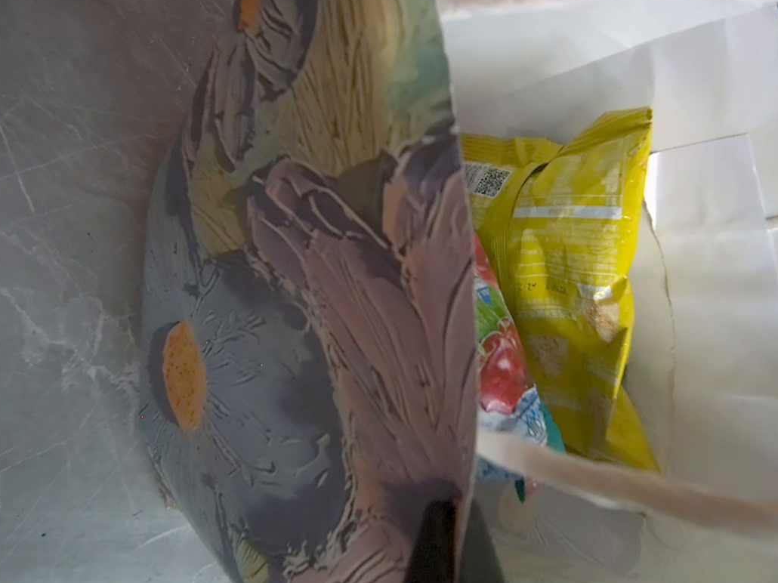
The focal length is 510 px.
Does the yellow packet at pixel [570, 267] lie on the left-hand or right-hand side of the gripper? Right, judging by the image.
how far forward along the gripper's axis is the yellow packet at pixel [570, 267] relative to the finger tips Roughly 109 mm ahead of the tips.
